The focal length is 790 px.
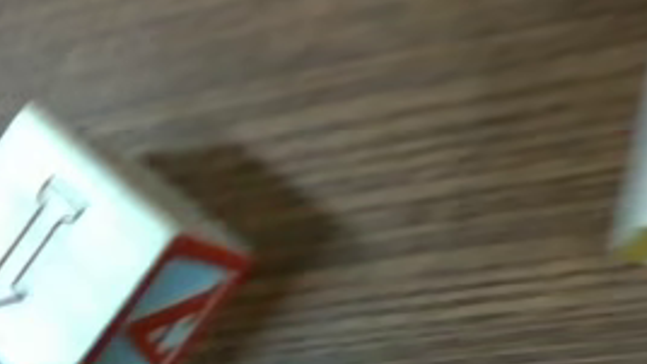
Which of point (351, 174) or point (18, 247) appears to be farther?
point (351, 174)

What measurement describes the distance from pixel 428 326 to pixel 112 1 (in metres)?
0.085

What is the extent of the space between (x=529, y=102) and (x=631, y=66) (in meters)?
0.016

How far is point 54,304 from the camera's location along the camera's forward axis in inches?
4.17

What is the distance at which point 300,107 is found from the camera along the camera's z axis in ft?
0.445

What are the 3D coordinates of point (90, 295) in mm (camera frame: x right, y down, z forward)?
(-32, 16, 105)

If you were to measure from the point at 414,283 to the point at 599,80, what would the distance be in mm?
42

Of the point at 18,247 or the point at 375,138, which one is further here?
the point at 375,138

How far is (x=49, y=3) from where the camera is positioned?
0.506 ft

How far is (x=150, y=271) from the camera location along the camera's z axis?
0.343 ft

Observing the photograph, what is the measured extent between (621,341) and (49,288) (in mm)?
82

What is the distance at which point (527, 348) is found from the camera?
11.7cm

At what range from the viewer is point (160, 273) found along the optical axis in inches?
4.20

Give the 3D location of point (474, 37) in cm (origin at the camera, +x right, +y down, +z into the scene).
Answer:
(2.4, -2.3, 13.1)

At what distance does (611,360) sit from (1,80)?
121mm

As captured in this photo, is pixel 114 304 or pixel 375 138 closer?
pixel 114 304

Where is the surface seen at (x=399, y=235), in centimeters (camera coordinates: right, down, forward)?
(1.2, 0.9, 12.6)

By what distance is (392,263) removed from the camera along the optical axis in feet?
0.412

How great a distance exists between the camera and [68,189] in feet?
0.354

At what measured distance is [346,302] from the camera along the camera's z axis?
126 millimetres

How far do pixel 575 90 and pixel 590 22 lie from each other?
0.011 meters
